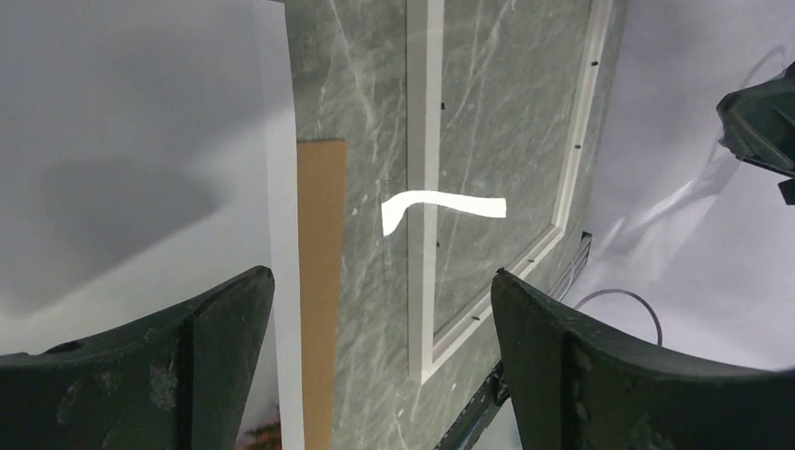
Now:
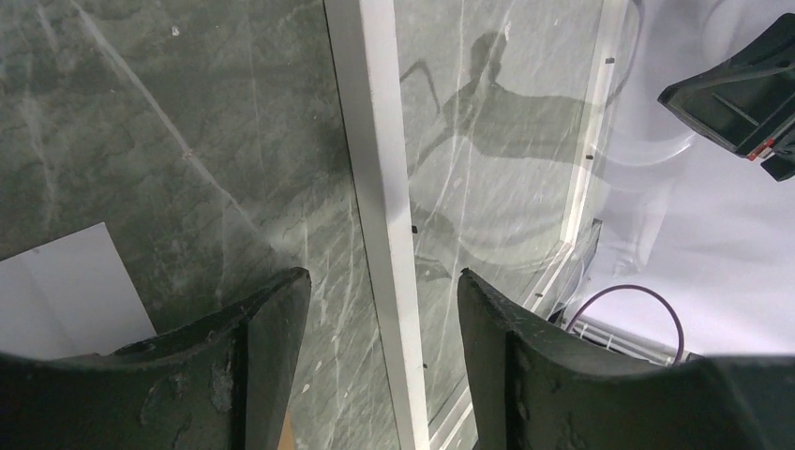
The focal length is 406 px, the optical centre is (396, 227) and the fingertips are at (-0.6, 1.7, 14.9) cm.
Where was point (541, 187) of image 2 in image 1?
[536, 157]
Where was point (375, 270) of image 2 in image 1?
[411, 144]
